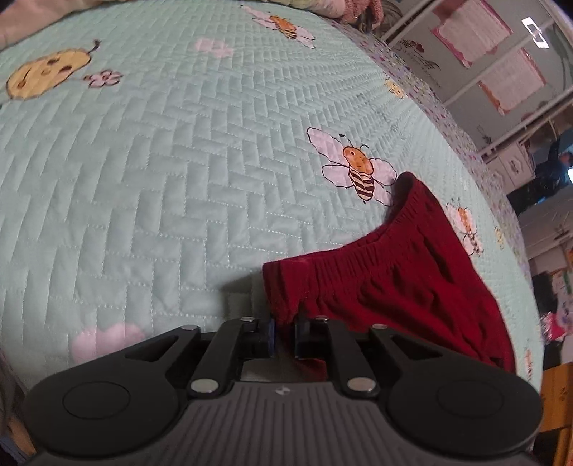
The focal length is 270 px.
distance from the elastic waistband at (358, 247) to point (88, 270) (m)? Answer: Approximately 0.206 m.
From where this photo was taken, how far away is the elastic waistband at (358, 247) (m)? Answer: Approximately 0.229 m.
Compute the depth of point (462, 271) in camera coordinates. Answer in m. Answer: Approximately 0.308 m.
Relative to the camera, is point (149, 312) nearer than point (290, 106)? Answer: Yes.
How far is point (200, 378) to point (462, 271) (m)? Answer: Approximately 0.365 m.
